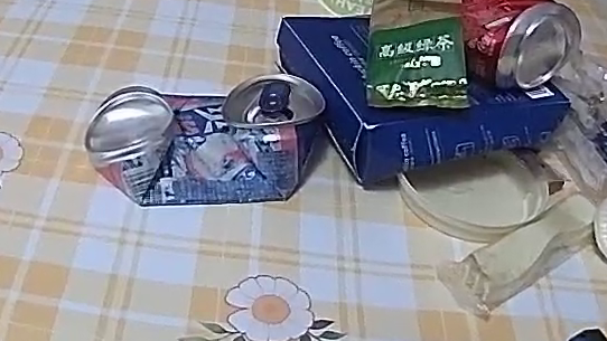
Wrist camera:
1. Figure out the length of the crushed blue can located at (250, 143).
12.6 cm
2. How much distance lies between the blue box located at (381, 143) and the crushed red can located at (517, 32), point to point?
10.6 cm
